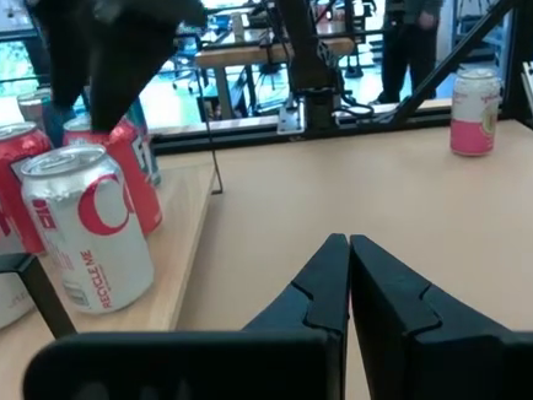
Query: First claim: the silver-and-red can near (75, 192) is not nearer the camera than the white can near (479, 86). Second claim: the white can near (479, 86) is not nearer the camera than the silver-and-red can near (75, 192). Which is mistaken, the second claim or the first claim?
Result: The first claim
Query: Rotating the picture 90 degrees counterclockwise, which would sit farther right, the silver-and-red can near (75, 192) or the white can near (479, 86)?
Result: The silver-and-red can
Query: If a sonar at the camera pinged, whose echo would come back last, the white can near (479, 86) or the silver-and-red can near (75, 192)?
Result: The white can
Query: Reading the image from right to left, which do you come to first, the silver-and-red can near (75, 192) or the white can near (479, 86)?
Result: The white can
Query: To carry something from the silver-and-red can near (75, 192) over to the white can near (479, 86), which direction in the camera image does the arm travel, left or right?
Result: Right
